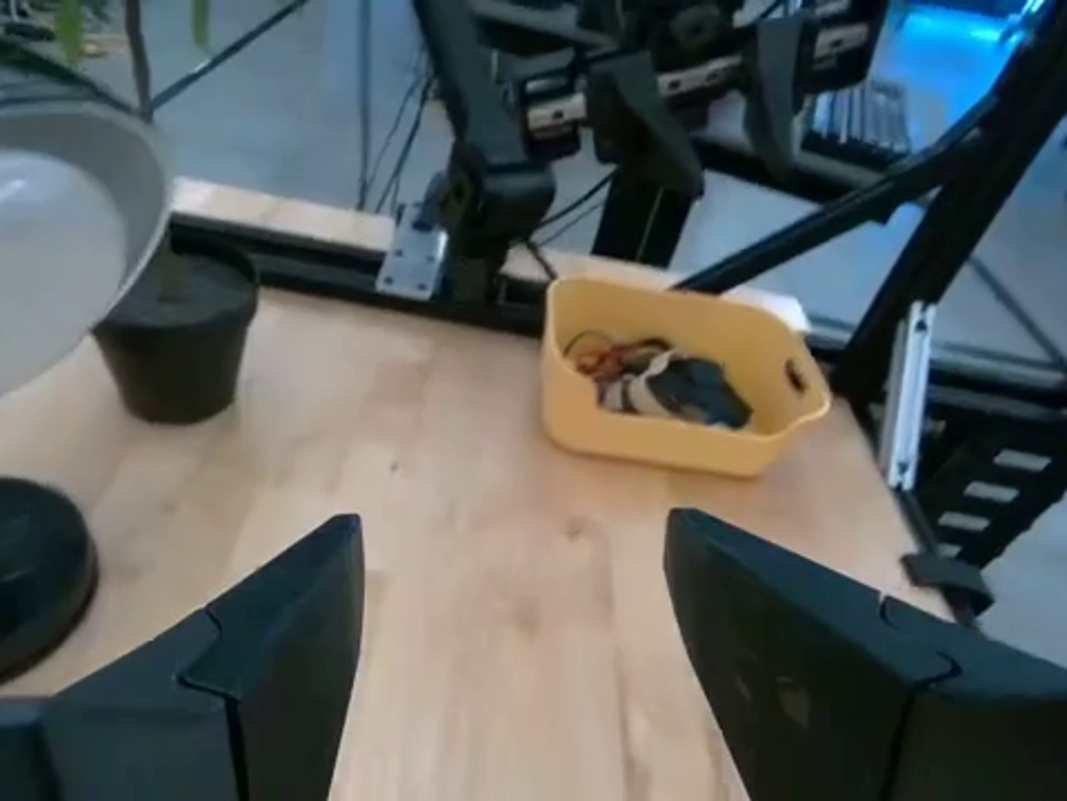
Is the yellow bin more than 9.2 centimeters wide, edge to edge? yes
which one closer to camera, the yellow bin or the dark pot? the dark pot
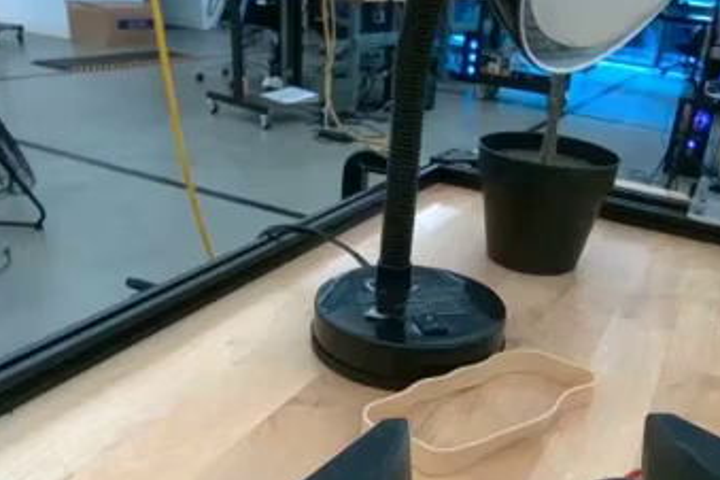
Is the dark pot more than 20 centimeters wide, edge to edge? no
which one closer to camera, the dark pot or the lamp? the lamp
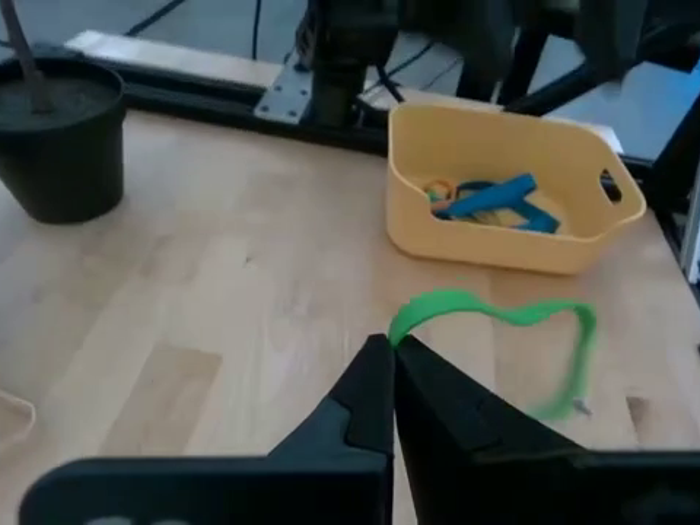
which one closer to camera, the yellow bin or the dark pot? the dark pot
